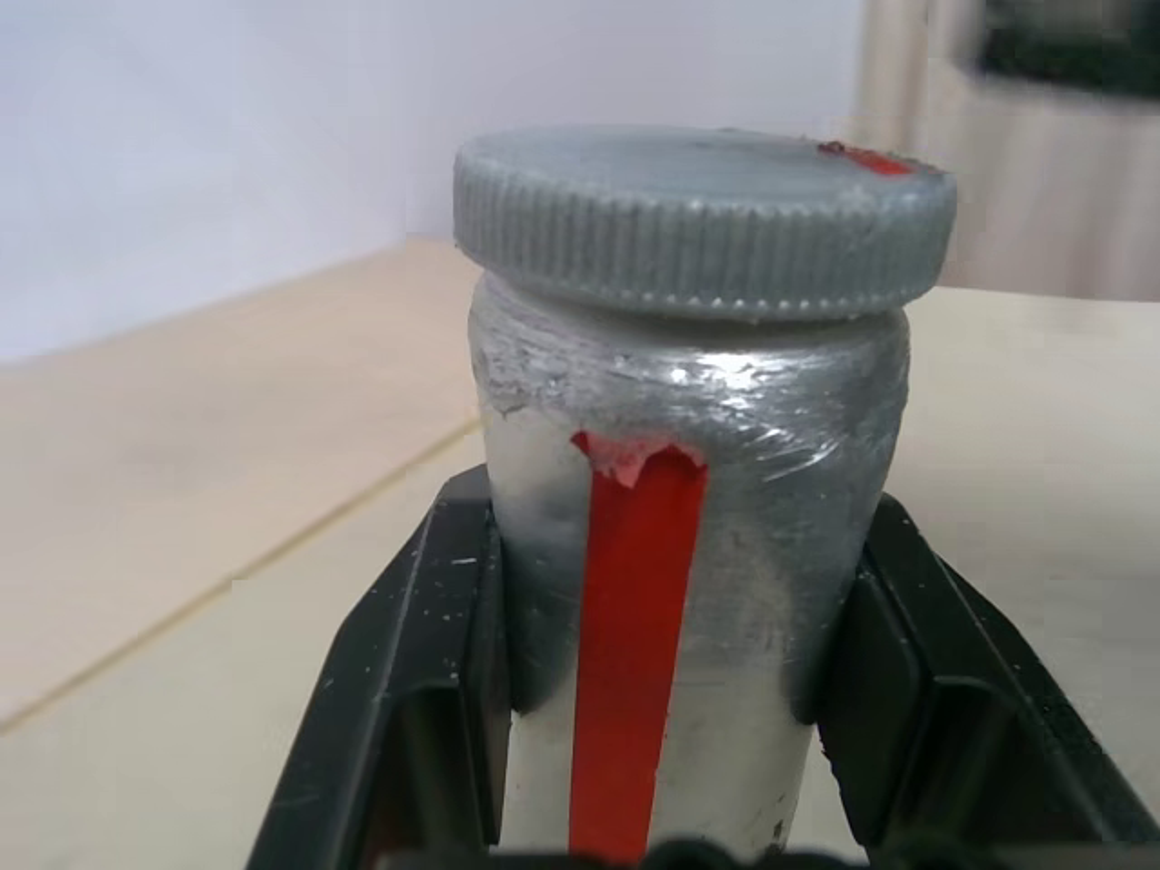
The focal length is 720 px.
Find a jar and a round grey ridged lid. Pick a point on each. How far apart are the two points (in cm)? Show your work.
Jar: pixel (691, 348), depth ≈ 5.7 cm
Round grey ridged lid: pixel (734, 225), depth ≈ 5.3 cm
Offset in the image plane ≈ 0.9 cm
Depth offset = 5.7 - 5.3 = 0.4 cm
Straight-line distance = sqrt(offset in the image plane^2 + depth offset^2) = sqrt(0.9^2 + 0.4^2) = 1.0 cm
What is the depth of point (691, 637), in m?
0.065
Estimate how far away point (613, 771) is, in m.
0.073
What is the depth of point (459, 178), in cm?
6.3
